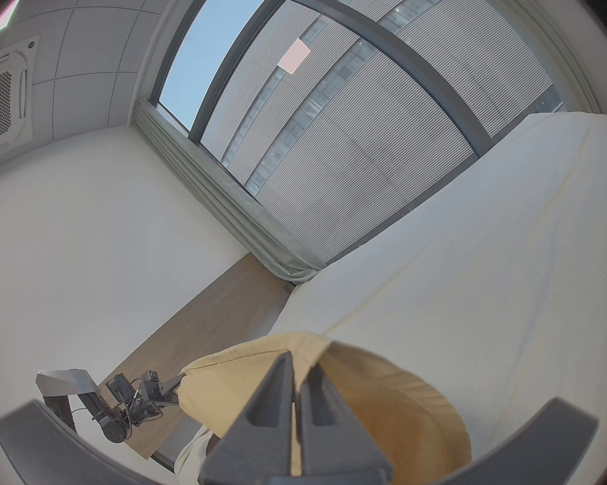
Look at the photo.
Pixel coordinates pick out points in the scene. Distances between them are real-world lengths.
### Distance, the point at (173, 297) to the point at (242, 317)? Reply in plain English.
The Euclidean distance from the point at (173, 297) to the point at (242, 317) measures 44.5 cm.

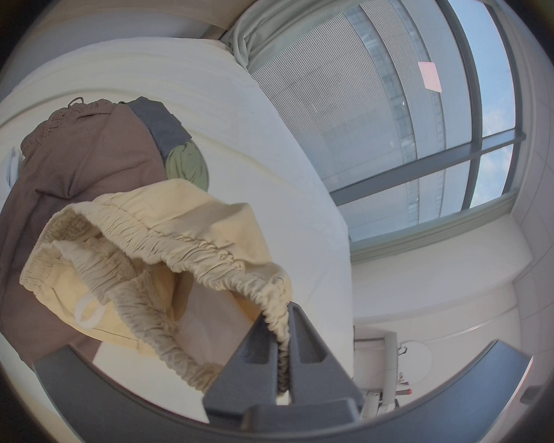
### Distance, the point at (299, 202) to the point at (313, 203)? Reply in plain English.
The Euclidean distance from the point at (299, 202) to the point at (313, 203) measures 19.9 cm.

